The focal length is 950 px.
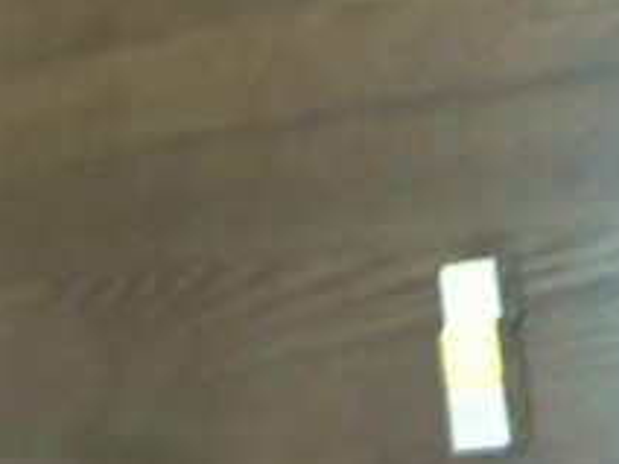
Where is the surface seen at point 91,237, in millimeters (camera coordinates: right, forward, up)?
(-150, 668, -3)

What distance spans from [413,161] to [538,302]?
10.8 centimetres

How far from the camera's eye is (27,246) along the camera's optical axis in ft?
2.31

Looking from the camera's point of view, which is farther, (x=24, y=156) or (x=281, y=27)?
(x=24, y=156)

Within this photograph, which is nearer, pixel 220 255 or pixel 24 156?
pixel 220 255

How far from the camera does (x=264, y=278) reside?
586 mm

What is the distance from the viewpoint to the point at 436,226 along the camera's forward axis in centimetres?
52.7

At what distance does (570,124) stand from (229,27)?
0.803 feet

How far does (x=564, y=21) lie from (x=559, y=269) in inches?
5.24

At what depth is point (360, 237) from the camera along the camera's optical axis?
1.810ft

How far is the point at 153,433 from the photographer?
0.62 metres

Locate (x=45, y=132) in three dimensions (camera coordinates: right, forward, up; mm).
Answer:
(-194, 705, 74)

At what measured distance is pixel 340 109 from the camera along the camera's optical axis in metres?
0.57

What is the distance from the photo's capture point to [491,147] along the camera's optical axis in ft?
1.69

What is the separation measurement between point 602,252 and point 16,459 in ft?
1.42

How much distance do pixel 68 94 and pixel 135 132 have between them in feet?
0.25

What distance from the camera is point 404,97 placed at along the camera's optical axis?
1.793 ft

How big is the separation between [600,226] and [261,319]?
214 mm

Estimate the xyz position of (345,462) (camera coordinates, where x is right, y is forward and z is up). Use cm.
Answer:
(2.1, 54.3, -12.9)

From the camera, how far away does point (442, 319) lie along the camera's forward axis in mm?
518
